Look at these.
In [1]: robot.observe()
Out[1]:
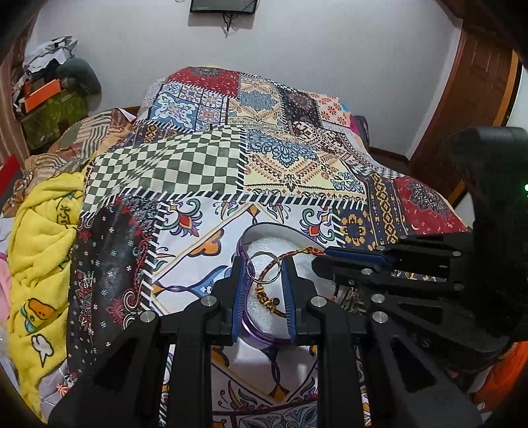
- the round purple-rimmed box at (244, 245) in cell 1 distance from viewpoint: 17 cm.
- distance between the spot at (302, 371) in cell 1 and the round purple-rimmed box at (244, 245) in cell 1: 11 cm.
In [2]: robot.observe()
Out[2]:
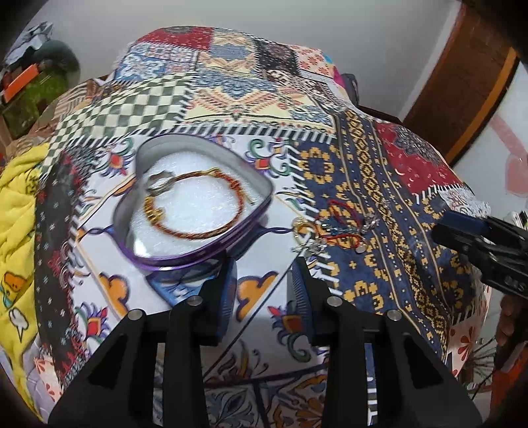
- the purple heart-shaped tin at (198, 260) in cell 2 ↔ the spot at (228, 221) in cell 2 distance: 3 cm.
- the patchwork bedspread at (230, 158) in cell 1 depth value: 25 cm.
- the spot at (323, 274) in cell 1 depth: 14 cm.
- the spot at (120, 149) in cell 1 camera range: 27 cm.
